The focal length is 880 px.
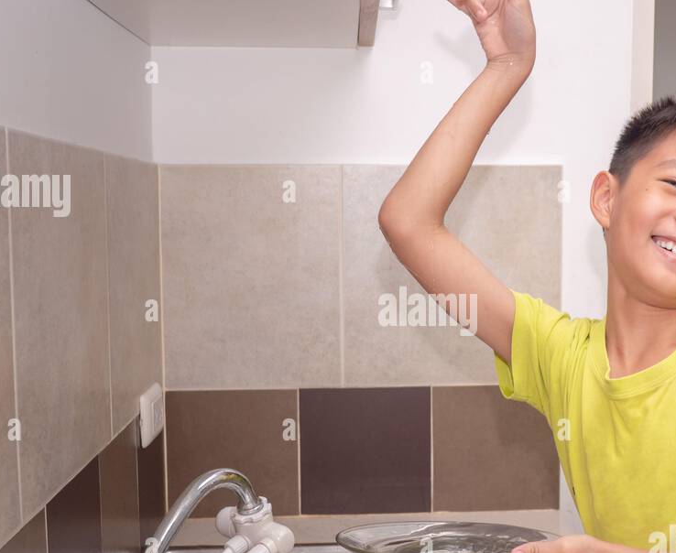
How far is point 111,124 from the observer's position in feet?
3.69

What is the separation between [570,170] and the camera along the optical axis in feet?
4.30

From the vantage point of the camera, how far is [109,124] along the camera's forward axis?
1116 millimetres

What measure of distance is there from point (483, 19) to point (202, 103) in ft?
1.61

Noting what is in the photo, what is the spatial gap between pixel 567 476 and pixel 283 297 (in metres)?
0.52

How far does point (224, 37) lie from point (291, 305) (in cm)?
39

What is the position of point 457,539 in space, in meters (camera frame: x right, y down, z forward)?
(0.14, 0.30, 0.97)

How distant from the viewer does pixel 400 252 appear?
102 centimetres

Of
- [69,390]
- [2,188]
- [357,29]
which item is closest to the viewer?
[2,188]

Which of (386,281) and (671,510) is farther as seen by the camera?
(386,281)

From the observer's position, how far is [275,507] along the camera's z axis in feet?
4.38

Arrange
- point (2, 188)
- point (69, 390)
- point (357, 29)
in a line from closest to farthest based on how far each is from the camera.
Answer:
1. point (2, 188)
2. point (69, 390)
3. point (357, 29)

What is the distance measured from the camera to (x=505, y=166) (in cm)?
131

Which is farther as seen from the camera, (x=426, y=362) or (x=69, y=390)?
(x=426, y=362)

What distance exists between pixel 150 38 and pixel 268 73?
0.56ft

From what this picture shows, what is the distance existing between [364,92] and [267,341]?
0.40 m

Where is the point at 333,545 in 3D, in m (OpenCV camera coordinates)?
(-0.01, 0.40, 1.28)

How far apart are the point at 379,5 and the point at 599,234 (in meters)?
0.48

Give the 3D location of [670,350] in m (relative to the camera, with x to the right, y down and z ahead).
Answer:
(0.35, 0.08, 0.89)

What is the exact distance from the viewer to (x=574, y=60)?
1308 millimetres

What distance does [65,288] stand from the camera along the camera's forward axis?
89 cm

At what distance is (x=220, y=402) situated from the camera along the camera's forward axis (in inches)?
53.2

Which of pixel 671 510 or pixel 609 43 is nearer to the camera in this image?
pixel 671 510
